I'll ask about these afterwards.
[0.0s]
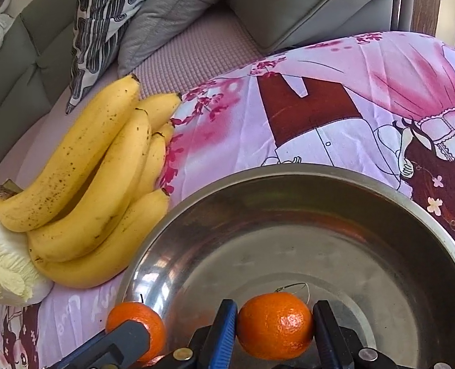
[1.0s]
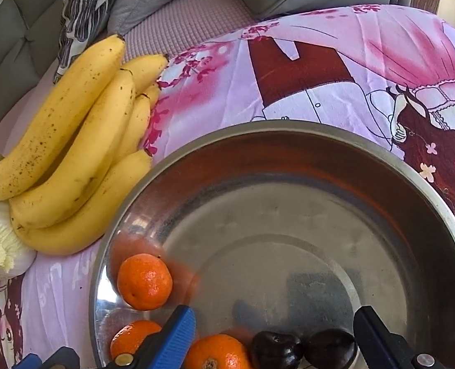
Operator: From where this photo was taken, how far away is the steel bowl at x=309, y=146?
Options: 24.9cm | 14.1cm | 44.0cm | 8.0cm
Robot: 14.1cm
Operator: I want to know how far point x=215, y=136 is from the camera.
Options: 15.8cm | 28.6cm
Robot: 15.8cm
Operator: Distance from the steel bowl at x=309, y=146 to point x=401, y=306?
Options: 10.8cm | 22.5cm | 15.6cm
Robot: 10.8cm
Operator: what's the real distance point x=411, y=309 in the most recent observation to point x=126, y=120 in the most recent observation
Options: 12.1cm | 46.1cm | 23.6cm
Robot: 23.6cm
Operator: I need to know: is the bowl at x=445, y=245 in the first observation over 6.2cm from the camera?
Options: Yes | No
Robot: Yes
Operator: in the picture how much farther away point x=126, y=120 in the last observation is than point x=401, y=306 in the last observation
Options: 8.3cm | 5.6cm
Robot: 8.3cm
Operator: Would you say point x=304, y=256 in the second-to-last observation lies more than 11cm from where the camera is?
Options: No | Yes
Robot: Yes
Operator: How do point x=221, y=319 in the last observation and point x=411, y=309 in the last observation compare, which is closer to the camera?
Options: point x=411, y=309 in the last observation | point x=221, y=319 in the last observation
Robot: point x=411, y=309 in the last observation
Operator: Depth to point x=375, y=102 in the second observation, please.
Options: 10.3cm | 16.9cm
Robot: 16.9cm
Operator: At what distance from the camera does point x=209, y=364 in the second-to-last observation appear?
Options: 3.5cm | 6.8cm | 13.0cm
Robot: 6.8cm
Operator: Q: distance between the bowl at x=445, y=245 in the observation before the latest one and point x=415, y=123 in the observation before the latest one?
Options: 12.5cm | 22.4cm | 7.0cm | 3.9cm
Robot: 12.5cm
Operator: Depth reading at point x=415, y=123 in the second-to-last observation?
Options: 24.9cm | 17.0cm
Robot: 17.0cm
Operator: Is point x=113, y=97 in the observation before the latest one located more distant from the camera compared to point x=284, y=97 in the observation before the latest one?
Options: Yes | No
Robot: No
